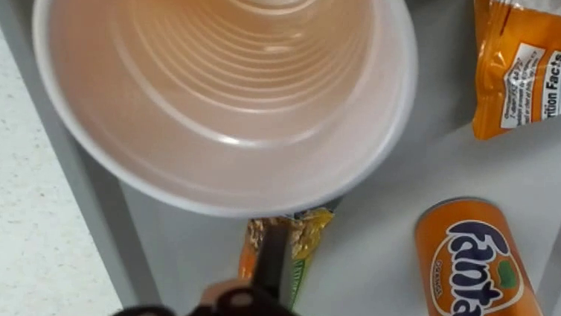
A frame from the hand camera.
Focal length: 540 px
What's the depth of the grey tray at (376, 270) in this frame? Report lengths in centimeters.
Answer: Looks like 35.9 cm.
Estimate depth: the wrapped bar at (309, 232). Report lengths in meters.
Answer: That's 0.310 m.
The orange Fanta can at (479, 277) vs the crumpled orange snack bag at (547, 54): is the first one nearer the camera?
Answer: no
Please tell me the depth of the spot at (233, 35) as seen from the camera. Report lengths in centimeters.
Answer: Close to 24.2 cm.
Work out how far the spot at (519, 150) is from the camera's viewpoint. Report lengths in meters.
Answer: Somewhere near 0.292 m.
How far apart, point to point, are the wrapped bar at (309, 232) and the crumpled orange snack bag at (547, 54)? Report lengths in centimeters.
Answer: About 16.0 cm.
